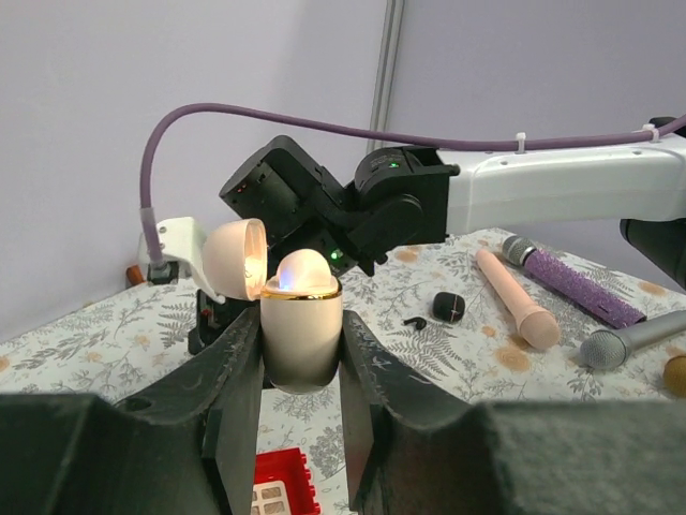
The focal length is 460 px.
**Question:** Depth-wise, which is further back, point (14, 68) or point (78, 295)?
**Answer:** Point (78, 295).

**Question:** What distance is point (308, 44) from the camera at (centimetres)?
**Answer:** 78.8 centimetres.

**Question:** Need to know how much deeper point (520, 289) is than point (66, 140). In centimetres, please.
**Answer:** 18.0 centimetres.

